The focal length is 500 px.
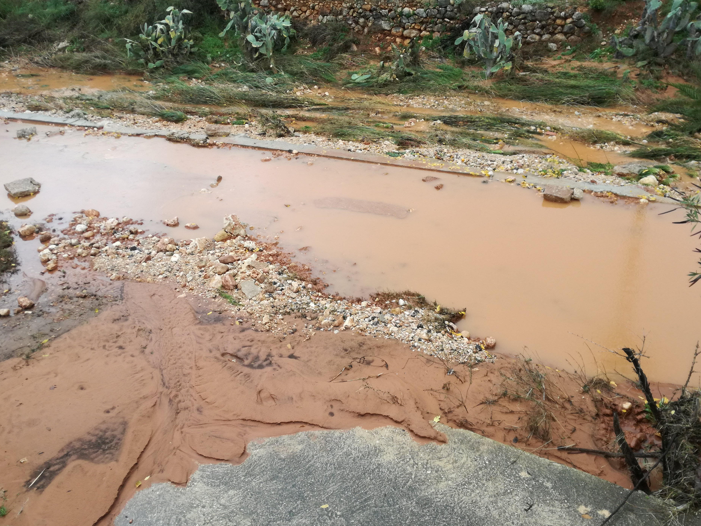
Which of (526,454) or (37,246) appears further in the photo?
(37,246)

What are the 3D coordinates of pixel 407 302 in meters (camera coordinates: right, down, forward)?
(0.53, 0.36, 4.60)

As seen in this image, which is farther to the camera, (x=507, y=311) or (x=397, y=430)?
(x=507, y=311)

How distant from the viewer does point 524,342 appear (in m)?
4.22

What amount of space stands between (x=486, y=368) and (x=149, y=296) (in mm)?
3135

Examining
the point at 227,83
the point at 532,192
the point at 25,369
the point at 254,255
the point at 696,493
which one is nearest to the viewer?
the point at 696,493

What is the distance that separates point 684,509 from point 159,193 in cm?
622

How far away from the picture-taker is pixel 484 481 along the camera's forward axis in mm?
3037

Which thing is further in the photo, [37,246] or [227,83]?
[227,83]

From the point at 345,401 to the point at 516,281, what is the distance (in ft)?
7.41

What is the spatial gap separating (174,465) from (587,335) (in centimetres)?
342

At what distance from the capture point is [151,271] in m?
5.07

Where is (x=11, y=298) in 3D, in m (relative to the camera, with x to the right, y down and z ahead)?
(-3.22, 0.34, 4.78)

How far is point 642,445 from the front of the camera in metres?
3.30

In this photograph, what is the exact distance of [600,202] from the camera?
6.04 meters

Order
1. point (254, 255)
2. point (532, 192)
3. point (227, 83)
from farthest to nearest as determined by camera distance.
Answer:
point (227, 83) > point (532, 192) > point (254, 255)

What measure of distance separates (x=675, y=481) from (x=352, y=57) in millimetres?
9949

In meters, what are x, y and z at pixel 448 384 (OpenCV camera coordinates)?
(0.73, 0.90, 3.71)

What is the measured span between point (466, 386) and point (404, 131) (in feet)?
17.0

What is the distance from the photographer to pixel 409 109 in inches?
353

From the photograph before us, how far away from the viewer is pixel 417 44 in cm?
1065

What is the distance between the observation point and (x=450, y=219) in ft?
19.2

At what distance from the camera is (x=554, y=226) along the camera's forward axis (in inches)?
223
